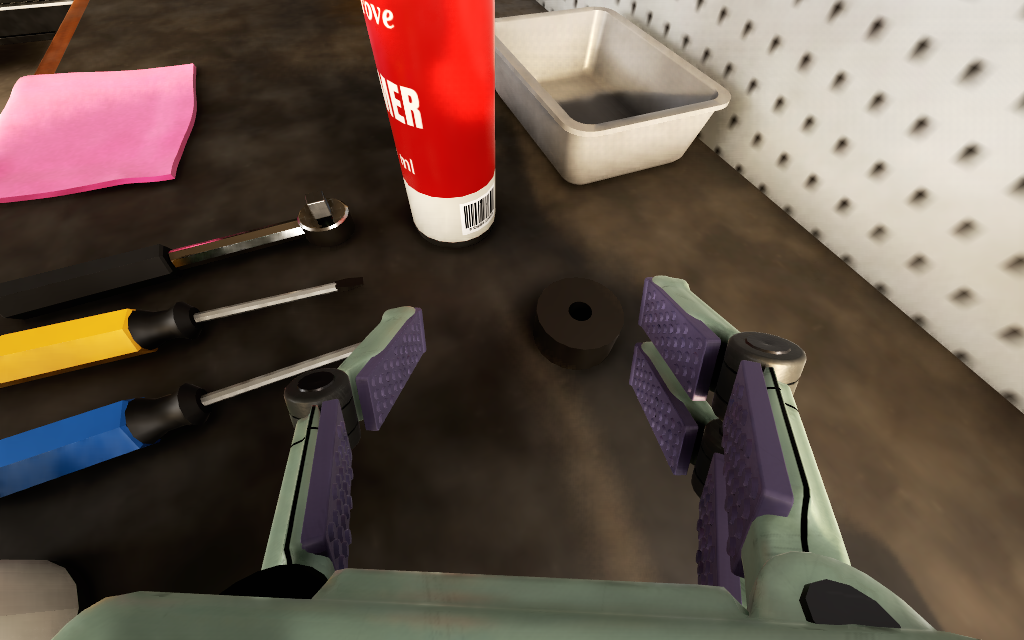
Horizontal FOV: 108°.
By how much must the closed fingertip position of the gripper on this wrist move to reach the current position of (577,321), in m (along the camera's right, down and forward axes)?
(0.032, -0.009, 0.087)

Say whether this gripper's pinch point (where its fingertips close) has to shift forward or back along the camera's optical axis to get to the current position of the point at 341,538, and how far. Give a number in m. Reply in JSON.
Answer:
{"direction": "back", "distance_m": 0.064}

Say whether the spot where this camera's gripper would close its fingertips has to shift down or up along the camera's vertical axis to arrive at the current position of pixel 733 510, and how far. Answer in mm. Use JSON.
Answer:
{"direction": "down", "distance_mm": 21}

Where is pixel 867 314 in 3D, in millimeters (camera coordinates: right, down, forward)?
(248, -4, 260)

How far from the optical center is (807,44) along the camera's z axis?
0.267 metres

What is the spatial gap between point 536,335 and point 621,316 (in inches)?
2.04

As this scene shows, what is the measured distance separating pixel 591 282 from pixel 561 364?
55mm

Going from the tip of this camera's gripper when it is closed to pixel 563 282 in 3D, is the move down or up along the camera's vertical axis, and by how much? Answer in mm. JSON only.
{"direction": "up", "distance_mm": 33}

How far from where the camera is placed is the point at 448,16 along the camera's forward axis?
0.534ft

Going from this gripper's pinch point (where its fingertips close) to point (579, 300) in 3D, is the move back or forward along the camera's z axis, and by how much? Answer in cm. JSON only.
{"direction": "forward", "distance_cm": 9.6}

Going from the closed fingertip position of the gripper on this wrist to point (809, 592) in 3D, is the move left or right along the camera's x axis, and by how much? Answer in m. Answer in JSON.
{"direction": "right", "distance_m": 0.023}

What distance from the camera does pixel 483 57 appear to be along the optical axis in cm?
18.6

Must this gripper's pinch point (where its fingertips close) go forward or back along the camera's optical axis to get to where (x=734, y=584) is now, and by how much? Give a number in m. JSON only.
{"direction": "back", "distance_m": 0.067}

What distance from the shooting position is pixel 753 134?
0.323 metres

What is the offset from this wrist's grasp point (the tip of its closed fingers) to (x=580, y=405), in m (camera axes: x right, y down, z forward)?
(0.034, 0.040, 0.087)

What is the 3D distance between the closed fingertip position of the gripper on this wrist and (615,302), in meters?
0.113

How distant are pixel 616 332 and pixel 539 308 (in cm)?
4.6

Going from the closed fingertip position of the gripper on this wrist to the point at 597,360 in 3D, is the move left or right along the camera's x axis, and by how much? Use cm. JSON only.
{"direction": "right", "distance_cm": 4.6}

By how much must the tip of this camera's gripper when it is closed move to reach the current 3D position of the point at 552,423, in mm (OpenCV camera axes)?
(17, 49, 80)

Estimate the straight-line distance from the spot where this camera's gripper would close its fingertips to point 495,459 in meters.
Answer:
0.095
